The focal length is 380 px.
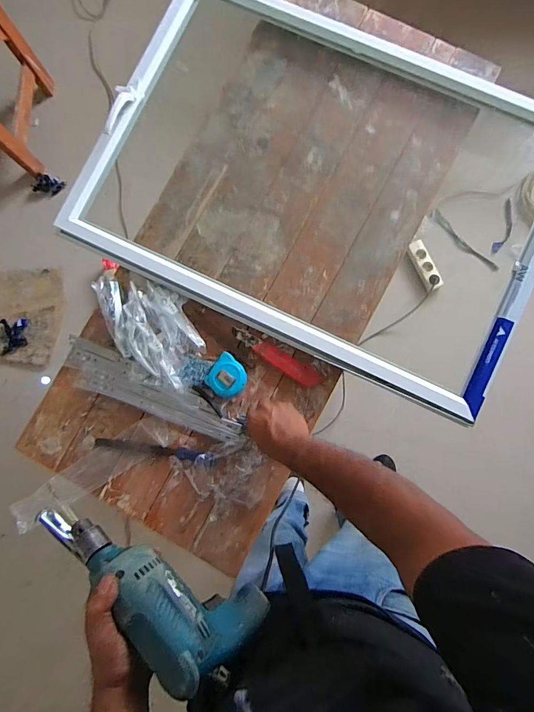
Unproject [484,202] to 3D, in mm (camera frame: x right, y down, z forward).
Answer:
(807, -569, 1424)

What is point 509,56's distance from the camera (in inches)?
73.49

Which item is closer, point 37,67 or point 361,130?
point 361,130

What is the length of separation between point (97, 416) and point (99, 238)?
13.04 inches

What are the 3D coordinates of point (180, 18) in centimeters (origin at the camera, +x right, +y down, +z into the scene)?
(-16.5, -64.5, 72.7)

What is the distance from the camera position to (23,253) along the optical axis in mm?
1567

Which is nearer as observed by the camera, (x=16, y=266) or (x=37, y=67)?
(x=37, y=67)

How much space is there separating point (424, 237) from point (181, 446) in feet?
3.790

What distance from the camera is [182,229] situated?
2.391ft

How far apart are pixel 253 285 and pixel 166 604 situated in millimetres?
513

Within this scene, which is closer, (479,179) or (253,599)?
(253,599)

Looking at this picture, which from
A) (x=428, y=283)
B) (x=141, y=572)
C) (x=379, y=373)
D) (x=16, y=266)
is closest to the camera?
(x=141, y=572)

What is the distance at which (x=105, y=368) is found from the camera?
70.3 cm

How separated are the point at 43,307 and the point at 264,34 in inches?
44.05

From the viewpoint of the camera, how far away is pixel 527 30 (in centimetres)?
177.3

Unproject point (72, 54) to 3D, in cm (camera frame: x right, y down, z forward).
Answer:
(-80.8, -125.0, 157.3)

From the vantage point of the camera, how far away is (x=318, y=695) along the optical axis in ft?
1.065

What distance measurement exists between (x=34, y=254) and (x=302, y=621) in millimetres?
1686

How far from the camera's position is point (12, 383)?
4.386 ft

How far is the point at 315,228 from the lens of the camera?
723 millimetres

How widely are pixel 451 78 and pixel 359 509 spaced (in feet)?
2.576

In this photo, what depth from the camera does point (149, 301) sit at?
0.691 meters

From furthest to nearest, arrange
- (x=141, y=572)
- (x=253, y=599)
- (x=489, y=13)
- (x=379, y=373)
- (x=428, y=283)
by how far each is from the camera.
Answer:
(x=489, y=13), (x=428, y=283), (x=379, y=373), (x=253, y=599), (x=141, y=572)
